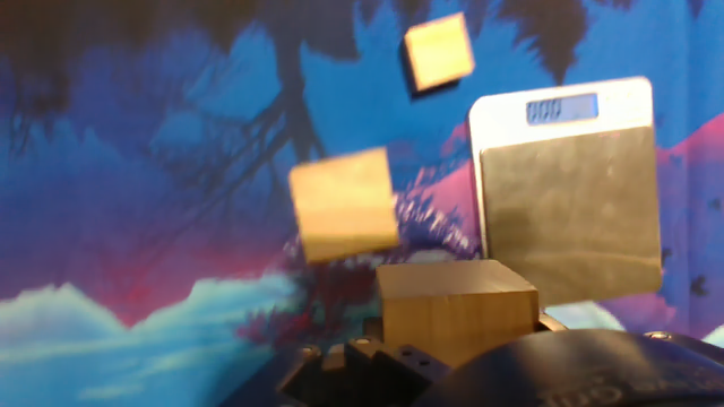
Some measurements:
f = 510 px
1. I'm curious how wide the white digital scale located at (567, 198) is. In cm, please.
~10.5 centimeters
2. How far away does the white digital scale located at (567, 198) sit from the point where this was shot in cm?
~29.9 centimeters
